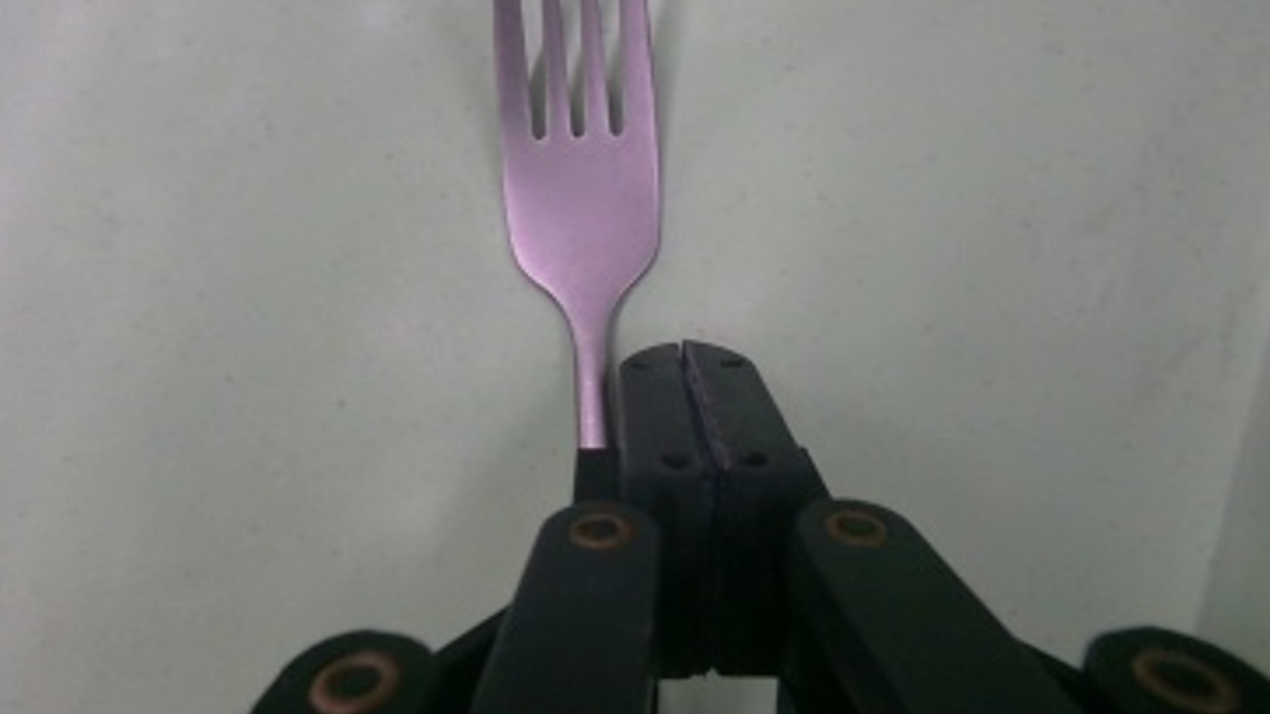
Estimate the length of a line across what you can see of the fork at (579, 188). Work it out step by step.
Actual size ≈ 2.4 cm
Opposite edges: (504, 193), (657, 184)
Apparent size = sqrt((657 - 504)^2 + (193 - 184)^2) = 153 px
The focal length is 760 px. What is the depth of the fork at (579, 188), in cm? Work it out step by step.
Depth = focal length * actual size / apparent size = 760 * 2.4 / 153 = 11.9 cm
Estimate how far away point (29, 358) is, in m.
0.115
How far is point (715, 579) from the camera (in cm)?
7.7
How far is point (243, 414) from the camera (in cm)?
11.4
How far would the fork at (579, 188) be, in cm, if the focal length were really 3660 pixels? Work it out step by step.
Depth = focal length * actual size / apparent size = 3660 * 2.4 / 153 = 57.4 cm
